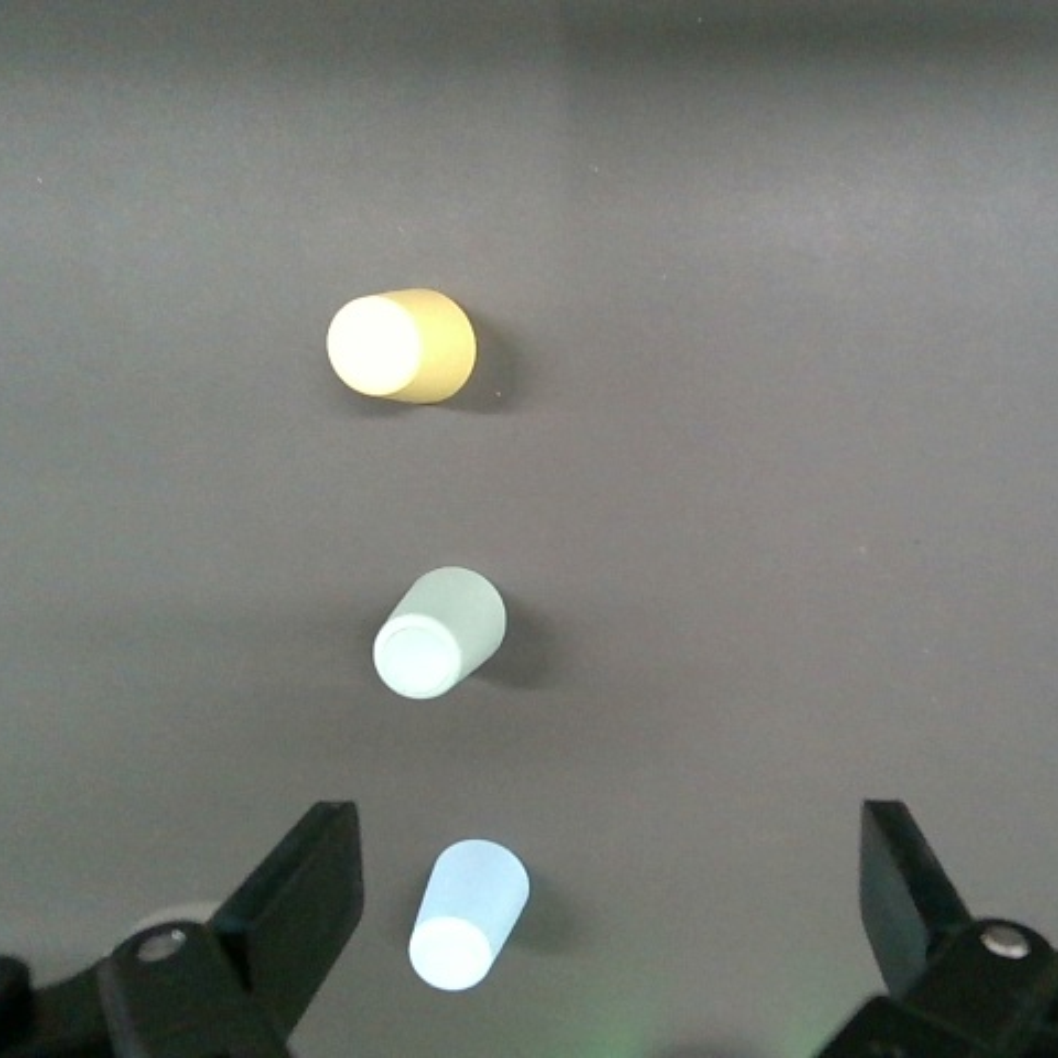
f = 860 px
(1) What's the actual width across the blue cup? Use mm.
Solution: about 67mm
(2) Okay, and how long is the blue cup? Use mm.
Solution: about 108mm
